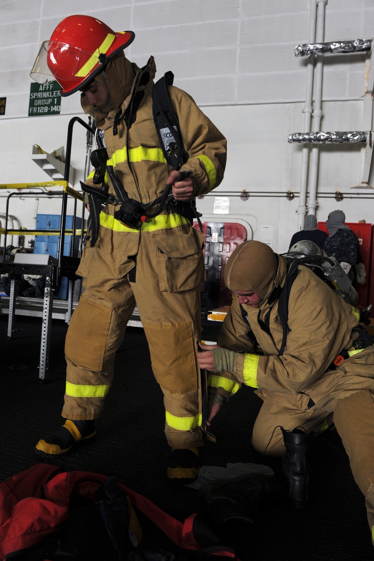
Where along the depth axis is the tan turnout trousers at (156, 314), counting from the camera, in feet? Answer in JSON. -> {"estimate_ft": 6.6}
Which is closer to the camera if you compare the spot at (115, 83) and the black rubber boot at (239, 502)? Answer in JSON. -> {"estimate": "black rubber boot at (239, 502)"}
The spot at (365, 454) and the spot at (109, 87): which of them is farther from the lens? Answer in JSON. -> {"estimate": "spot at (109, 87)"}
